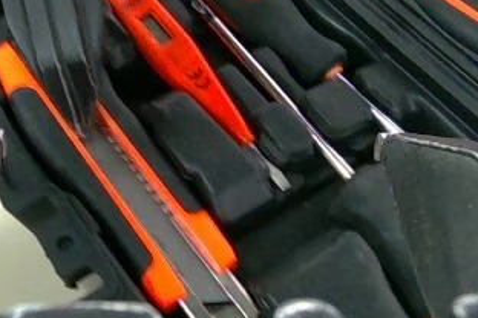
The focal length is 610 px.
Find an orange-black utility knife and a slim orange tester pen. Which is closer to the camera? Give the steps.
Orange-black utility knife: at (130, 228), depth: about 18.8 cm
Slim orange tester pen: at (160, 49), depth: about 22.8 cm
Depths: 18.8 < 22.8
Closer to the camera: orange-black utility knife
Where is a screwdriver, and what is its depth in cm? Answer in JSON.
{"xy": [259, 14], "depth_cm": 23.0}
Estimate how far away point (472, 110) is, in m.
0.20
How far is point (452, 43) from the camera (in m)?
0.21
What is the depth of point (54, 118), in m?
0.21
